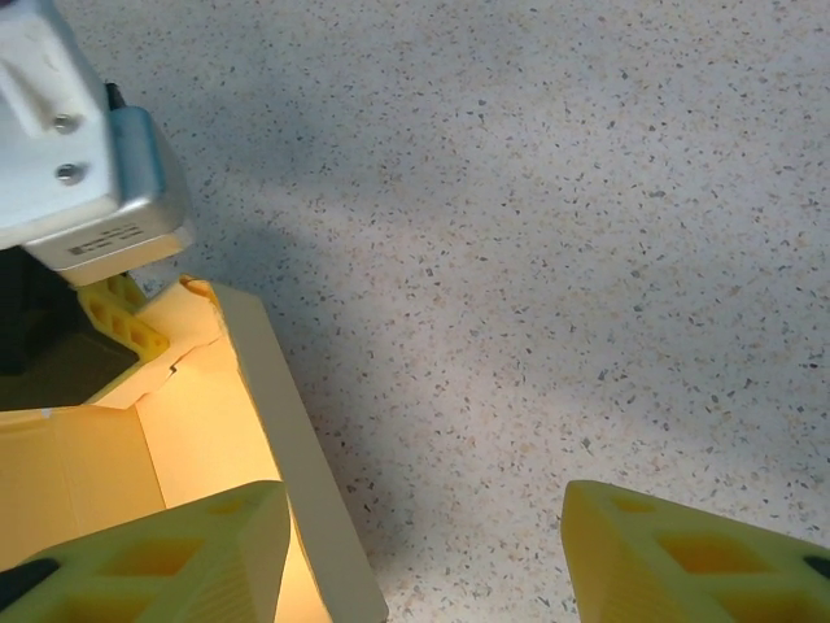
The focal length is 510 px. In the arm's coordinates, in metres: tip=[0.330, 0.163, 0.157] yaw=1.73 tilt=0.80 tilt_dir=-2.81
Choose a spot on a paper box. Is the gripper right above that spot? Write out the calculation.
Paper box: at (209, 421)
Going straight down, the gripper lands at: (480, 496)
Gap right in the picture ≈ -0.132 m
Gap up in the picture ≈ 0.035 m
Picture right, in the arm's axes = (cos(yaw), sin(yaw)) = (cos(1.73), sin(1.73)) = (-0.159, 0.987)
Picture up, in the arm's axes = (-sin(yaw), cos(yaw)) = (-0.987, -0.159)
Move = gap right × picture right + gap up × picture up = -0.132 × (-0.159, 0.987) + 0.035 × (-0.987, -0.159) = (-0.014, -0.136) m
New position = tip + move = (0.330, 0.163) + (-0.014, -0.136) = (0.316, 0.027) m
Length of the move = √((-0.014)² + (-0.136)²) = 0.137 m
Lined up (within 0.02 m)? 0.137 ≥ 0.02, so no
